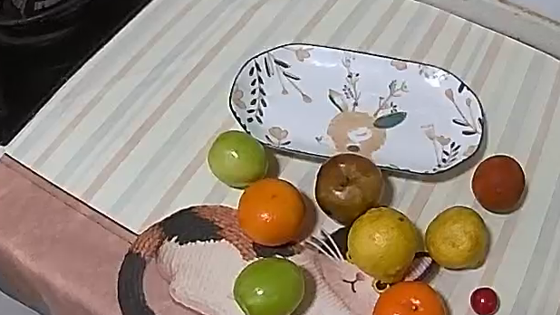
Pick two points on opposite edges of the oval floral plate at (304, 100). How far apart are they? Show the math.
True size ≈ 28.3 cm
Opposite edges: (231, 87), (484, 128)
Apparent size = √((484 − 231)² + (128 − 87)²) = 256 px
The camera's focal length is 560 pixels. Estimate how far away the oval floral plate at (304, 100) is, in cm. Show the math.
Distance = focal length × true size ÷ apparent size = 560 × 28.3 ÷ 256 = 61.9 cm
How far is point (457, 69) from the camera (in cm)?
65.9
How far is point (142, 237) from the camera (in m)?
0.543
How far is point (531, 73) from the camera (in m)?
0.657
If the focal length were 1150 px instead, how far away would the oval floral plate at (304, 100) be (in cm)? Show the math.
Distance = focal length × true size ÷ apparent size = 1150 × 28.3 ÷ 256 = 127.1 cm
